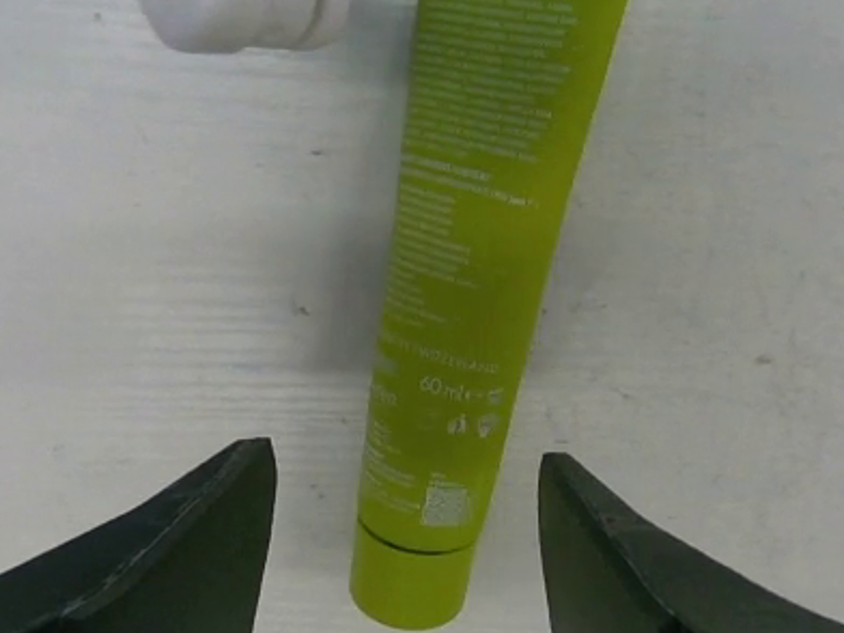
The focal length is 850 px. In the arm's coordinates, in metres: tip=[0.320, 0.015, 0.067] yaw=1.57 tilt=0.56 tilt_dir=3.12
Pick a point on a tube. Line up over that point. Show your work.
Tube: at (524, 5)
Where the gripper would land: (407, 404)
Error right in the image ≈ 0.022 m
Error up in the image ≈ 0.078 m
Image right, in the arm's axes = (cos(yaw), sin(yaw)) = (cos(1.57), sin(1.57)) = (0.001, 1.000)
Image up, in the arm's axes = (-sin(yaw), cos(yaw)) = (-1.000, 0.001)
Move = error right × image right + error up × image up = 0.022 × (0.001, 1.000) + 0.078 × (-1.000, 0.001) = (-0.078, 0.022) m
Target = tip + move = (0.320, 0.015) + (-0.078, 0.022) = (0.242, 0.037) m
Length of the move = √((-0.078)² + 0.022²) = 0.081 m
Lined up already (within 0.02 m)? 0.081 ≥ 0.02, so no
